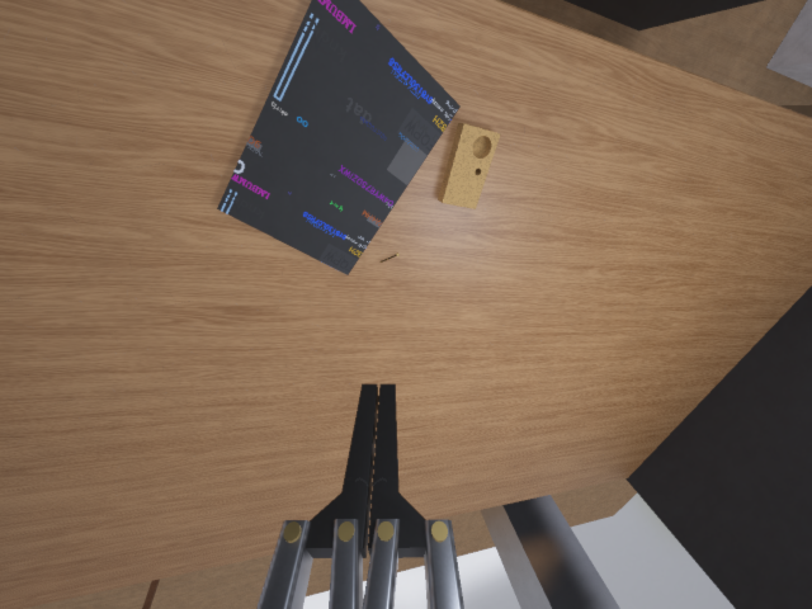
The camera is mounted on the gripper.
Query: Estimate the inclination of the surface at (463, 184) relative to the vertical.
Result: Around 90 deg.
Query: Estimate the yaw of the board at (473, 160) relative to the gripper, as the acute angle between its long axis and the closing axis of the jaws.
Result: Around 77 deg.
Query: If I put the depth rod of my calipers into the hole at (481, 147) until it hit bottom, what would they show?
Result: Around 1.3 centimeters.
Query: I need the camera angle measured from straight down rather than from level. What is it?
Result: Around 36 deg.
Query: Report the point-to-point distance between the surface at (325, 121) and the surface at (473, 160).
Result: Around 17.0 centimeters.
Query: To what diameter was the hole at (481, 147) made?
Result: Around 2.4 centimeters.
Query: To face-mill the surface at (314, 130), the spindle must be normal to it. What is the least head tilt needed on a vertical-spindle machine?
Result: Around 0 deg.
